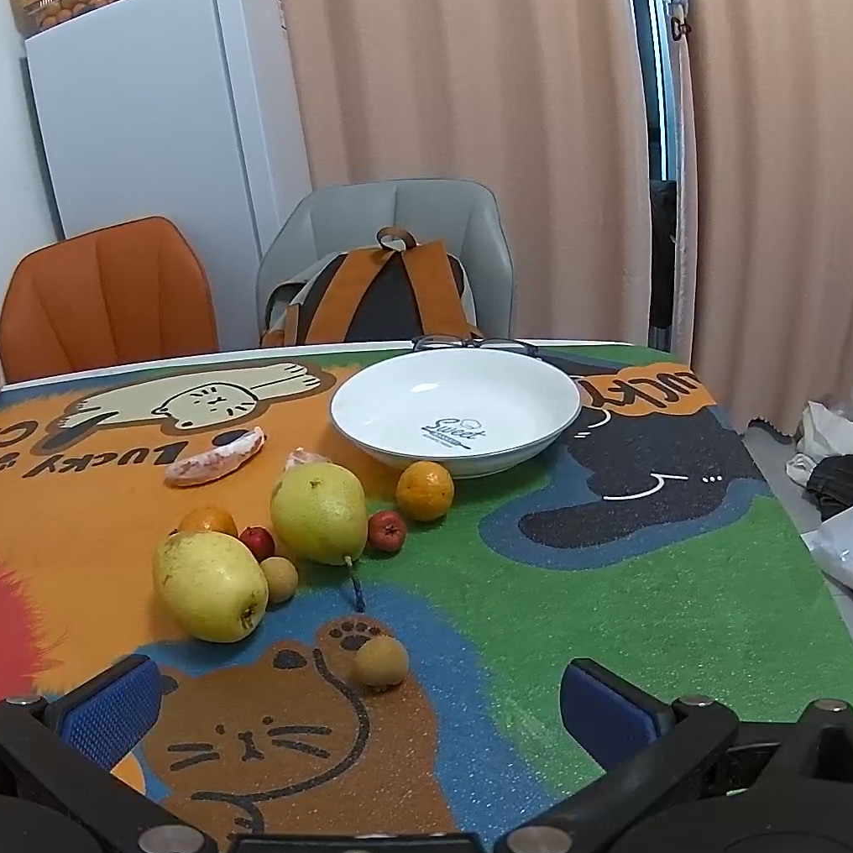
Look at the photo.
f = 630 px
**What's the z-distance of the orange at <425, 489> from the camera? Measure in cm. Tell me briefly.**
The orange at <425, 489> is at a depth of 41.0 centimetres.

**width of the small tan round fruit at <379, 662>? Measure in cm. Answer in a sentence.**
In reality, the small tan round fruit at <379, 662> is 2.8 centimetres wide.

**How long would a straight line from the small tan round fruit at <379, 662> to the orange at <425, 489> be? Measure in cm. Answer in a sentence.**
A straight line from the small tan round fruit at <379, 662> to the orange at <425, 489> would be 13.9 centimetres long.

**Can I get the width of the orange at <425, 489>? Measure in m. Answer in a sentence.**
The real width of the orange at <425, 489> is roughly 0.039 metres.

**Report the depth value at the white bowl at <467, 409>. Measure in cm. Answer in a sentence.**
Along the camera's viewing axis, the white bowl at <467, 409> is 54.8 centimetres out.

